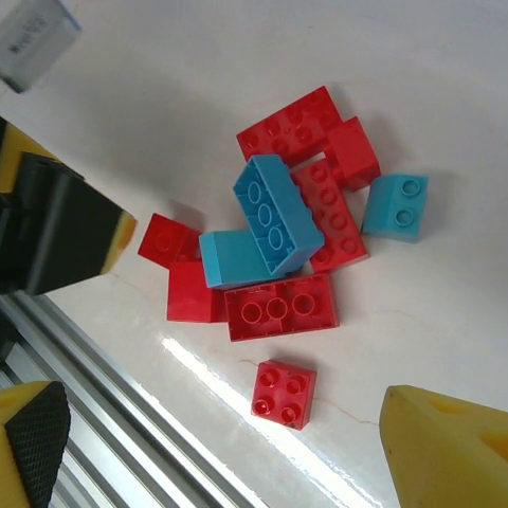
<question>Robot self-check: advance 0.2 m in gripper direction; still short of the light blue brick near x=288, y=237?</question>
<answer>No.</answer>
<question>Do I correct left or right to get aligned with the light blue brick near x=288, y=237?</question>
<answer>Right.</answer>
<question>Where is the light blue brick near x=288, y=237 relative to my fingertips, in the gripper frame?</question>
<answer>Right by 0.037 m, down by 0.023 m and forward by 0.141 m.</answer>
